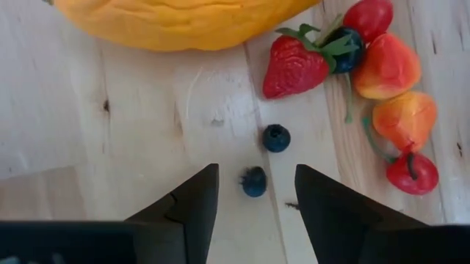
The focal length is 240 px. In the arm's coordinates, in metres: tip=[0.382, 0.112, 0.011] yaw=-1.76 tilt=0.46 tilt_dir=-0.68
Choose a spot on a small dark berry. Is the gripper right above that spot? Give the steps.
Small dark berry: at (276, 135)
Spot straight below the gripper: (244, 168)
Gap right in the image ≈ 0.016 m
Gap up in the image ≈ 0.018 m
Image right, in the arm's axes = (cos(yaw), sin(yaw)) = (cos(-1.76), sin(-1.76)) = (-0.188, -0.982)
Image up, in the arm's axes = (-sin(yaw), cos(yaw)) = (0.982, -0.188)
Move = gap right × image right + gap up × image up = 0.016 × (-0.188, -0.982) + 0.018 × (0.982, -0.188) = (0.015, -0.019) m
New position = tip + move = (0.382, 0.112) + (0.015, -0.019) = (0.397, 0.093) m
Distance to move = √(0.015² + (-0.019)²) = 0.024 m
Lined up (within 0.02 m)? 0.024 ≥ 0.02, so no
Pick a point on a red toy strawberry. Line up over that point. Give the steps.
Red toy strawberry: at (302, 62)
Spot straight below the gripper: (244, 168)
Gap right in the image ≈ 0.022 m
Gap up in the image ≈ 0.052 m
Image right, in the arm's axes = (cos(yaw), sin(yaw)) = (cos(-1.76), sin(-1.76)) = (-0.188, -0.982)
Image up, in the arm's axes = (-sin(yaw), cos(yaw)) = (0.982, -0.188)
Move = gap right × image right + gap up × image up = 0.022 × (-0.188, -0.982) + 0.052 × (0.982, -0.188) = (0.047, -0.031) m
New position = tip + move = (0.382, 0.112) + (0.047, -0.031) = (0.429, 0.081) m
Distance to move = √(0.047² + (-0.031)²) = 0.056 m
Lined up already (within 0.02 m)? 0.056 ≥ 0.02, so no
